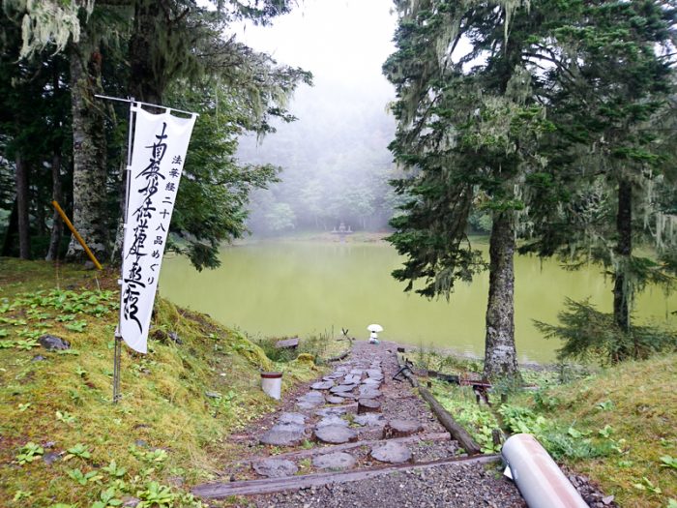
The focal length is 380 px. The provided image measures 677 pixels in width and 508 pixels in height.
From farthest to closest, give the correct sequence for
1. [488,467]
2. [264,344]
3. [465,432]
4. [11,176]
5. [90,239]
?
1. [11,176]
2. [264,344]
3. [90,239]
4. [465,432]
5. [488,467]

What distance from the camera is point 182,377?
4.10 meters

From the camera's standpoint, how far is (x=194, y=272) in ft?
81.4

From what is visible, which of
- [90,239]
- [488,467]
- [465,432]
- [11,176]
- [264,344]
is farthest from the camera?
[11,176]

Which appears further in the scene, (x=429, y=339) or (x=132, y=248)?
(x=429, y=339)

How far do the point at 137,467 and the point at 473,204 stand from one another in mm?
5749

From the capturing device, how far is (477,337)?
41.0ft

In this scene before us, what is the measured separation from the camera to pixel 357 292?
19.3 m

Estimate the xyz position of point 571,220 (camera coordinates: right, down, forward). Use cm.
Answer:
(405, -59, 670)

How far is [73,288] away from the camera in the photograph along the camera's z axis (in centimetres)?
481

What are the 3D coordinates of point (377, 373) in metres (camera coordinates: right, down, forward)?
(0.66, 2.02, 6.48)

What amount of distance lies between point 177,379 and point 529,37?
19.9ft

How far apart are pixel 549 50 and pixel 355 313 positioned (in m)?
11.3

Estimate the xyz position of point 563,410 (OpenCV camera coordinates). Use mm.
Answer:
(2001, 1394, 3422)

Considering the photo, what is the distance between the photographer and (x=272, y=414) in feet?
14.3

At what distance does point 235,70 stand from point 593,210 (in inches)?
333

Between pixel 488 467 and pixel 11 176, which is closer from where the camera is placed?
pixel 488 467

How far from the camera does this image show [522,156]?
18.8 feet

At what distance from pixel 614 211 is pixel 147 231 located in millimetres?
8128

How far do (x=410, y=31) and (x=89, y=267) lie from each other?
6.36 meters

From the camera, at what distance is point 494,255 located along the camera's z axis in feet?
20.8

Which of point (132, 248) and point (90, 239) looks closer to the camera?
point (132, 248)

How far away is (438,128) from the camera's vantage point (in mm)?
6160
